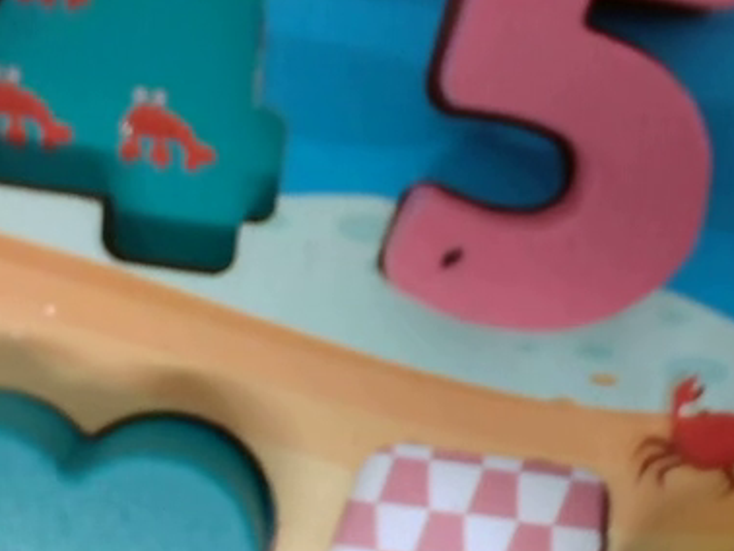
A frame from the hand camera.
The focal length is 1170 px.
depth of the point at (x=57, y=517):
4.3 in.
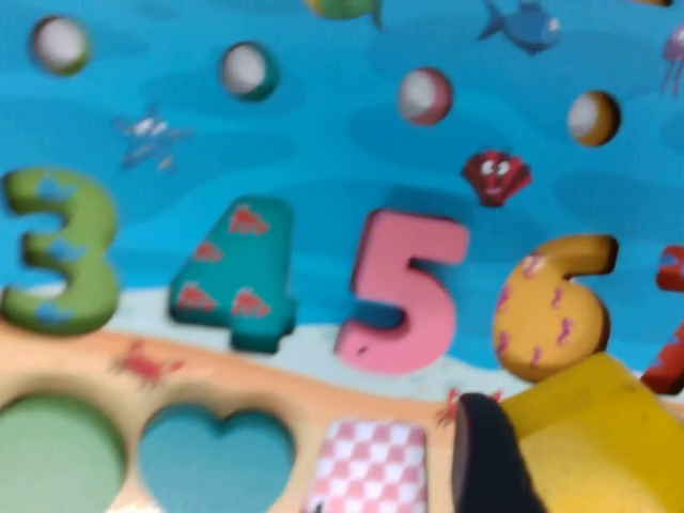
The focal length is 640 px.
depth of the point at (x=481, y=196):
6.0 in.
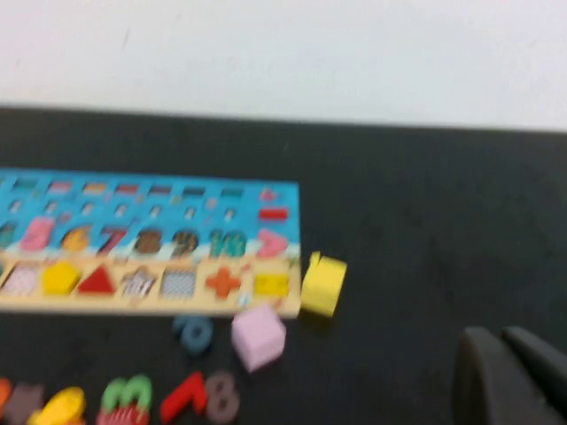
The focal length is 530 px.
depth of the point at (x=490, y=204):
25.1 in.
